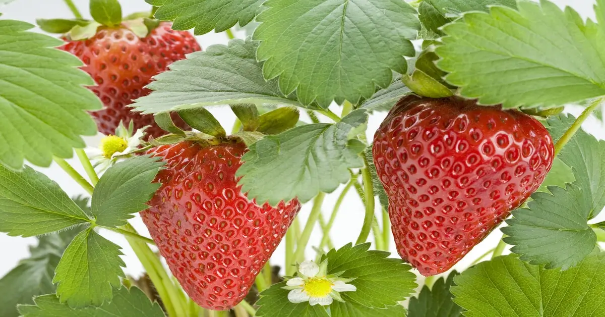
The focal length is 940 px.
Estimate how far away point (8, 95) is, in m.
0.193
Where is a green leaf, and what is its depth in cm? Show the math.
Position in the image: (214, 81)
Endpoints: (132, 105), (276, 81)
Span in the image = sqrt((276 - 132)^2 + (105 - 81)^2) = 146 px
Actual span ≈ 3.5 cm
Distance from the camera = focal length * actual span / span in the image = 940 * 3.5 / 146 = 22.5 cm
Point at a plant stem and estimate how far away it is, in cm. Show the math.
Position in the image: (368, 205)
Endpoints: (364, 242), (366, 160)
Span in the image = sqrt((366 - 364)^2 + (242 - 160)^2) = 82 px
Actual span ≈ 2.0 cm
Distance from the camera = focal length * actual span / span in the image = 940 * 2.0 / 82 = 22.9 cm
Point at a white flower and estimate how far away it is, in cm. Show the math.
Position in the image: (316, 284)
Endpoints: (285, 284), (356, 287)
Span in the image = sqrt((356 - 285)^2 + (287 - 284)^2) = 71 px
Actual span ≈ 1.7 cm
Distance from the camera = focal length * actual span / span in the image = 940 * 1.7 / 71 = 22.5 cm
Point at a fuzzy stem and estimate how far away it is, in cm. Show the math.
Position in the image: (309, 226)
Endpoints: (296, 260), (321, 193)
Span in the image = sqrt((321 - 296)^2 + (260 - 193)^2) = 72 px
Actual span ≈ 2.0 cm
Distance from the camera = focal length * actual span / span in the image = 940 * 2.0 / 72 = 26.1 cm
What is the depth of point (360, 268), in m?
0.233
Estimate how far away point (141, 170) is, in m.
0.223
